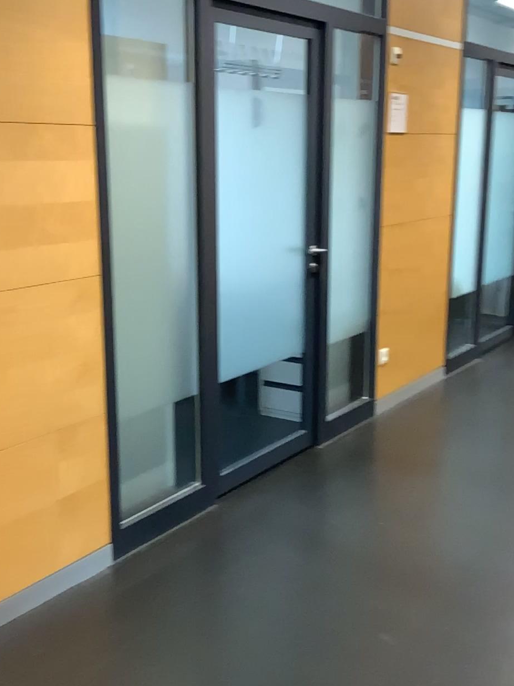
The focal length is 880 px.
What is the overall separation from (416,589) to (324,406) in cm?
156

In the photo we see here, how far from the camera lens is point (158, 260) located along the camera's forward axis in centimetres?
351

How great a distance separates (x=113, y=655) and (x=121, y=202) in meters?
1.61

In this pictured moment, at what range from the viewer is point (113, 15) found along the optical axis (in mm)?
3217

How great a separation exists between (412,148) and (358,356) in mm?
1187

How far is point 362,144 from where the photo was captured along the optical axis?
4509 mm

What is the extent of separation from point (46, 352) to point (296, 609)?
118 cm

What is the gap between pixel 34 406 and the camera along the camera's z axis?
9.49 ft

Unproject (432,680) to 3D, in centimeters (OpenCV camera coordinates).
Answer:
(50, 97, 254)

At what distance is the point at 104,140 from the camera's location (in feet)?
10.3

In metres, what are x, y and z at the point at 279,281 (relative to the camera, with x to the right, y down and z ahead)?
(0.11, -0.30, 4.33)

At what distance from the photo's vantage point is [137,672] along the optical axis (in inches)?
101

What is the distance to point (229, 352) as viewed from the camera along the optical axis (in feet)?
13.9

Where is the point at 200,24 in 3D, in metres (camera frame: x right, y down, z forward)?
(-0.22, -1.22, 3.39)

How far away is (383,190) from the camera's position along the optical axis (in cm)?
481

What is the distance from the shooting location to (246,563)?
326 cm

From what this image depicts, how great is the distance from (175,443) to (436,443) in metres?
1.51
